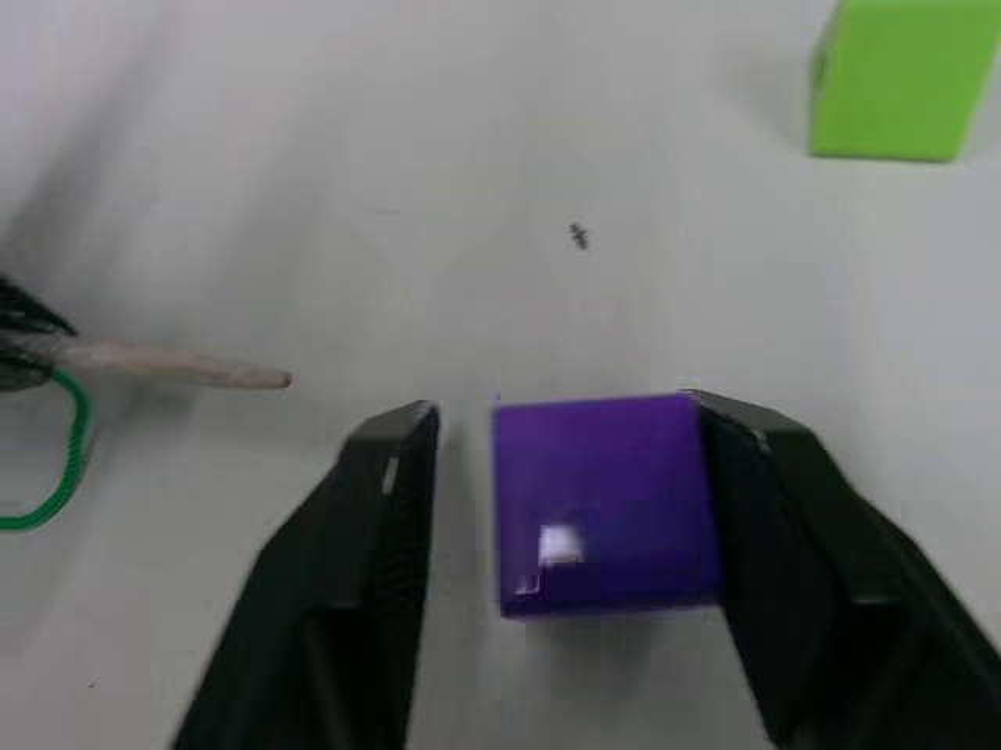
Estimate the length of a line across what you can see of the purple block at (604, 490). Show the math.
Actual size ≈ 2.8 cm
Endpoints: (598, 401), (613, 611)
Apparent size = sqrt((613 - 598)^2 + (611 - 401)^2) = 211 px
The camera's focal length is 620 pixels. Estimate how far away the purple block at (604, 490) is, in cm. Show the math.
Depth = focal length * actual size / apparent size = 620 * 2.8 / 211 = 8.2 cm
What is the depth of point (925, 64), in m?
0.12
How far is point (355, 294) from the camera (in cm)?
12.8
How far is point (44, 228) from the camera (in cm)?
14.8
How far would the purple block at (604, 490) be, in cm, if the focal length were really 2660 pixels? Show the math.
Depth = focal length * actual size / apparent size = 2660 * 2.8 / 211 = 35.3 cm
